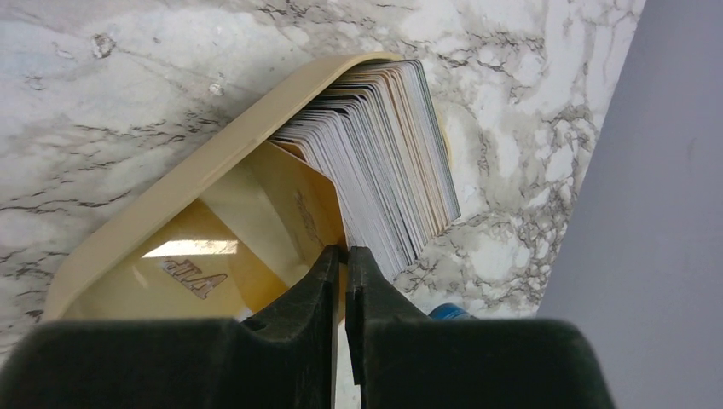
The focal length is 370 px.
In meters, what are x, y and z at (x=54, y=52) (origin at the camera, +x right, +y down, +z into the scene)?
(-0.106, -0.053, 0.125)

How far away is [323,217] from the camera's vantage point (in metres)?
0.147

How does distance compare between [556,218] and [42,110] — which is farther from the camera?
[556,218]

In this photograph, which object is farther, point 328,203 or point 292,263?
point 292,263

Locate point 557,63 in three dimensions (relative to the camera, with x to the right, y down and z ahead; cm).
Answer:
(16.9, -12.6, 32.1)

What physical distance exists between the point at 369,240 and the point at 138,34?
0.119 metres

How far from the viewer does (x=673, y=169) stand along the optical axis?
0.386 meters

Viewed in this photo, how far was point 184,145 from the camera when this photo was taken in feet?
0.518

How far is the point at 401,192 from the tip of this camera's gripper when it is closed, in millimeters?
35

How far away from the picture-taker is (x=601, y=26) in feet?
1.154

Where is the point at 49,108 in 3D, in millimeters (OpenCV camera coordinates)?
(-110, -34, 128)

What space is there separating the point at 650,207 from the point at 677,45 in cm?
17.4

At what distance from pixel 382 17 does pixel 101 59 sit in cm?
13.5

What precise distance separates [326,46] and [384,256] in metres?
0.109

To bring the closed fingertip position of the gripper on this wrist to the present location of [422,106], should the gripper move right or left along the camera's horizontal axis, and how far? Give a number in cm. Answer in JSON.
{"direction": "right", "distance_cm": 3.1}

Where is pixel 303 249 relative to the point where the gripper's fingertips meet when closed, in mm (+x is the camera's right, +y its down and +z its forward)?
(-24, 3, 40)

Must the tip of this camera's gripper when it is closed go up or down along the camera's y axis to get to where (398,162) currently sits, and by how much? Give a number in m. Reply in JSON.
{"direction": "up", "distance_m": 0.037}

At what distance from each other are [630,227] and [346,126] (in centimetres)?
41.5

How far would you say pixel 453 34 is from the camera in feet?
0.774

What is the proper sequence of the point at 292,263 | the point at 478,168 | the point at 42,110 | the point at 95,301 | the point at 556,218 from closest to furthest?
1. the point at 42,110
2. the point at 95,301
3. the point at 292,263
4. the point at 478,168
5. the point at 556,218

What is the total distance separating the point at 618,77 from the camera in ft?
1.330

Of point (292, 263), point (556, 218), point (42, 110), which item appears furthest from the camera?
point (556, 218)

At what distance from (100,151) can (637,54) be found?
20.38 inches

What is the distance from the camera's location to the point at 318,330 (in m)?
0.068

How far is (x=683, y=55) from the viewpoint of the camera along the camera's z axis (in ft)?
1.264

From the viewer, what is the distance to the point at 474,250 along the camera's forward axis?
324 mm
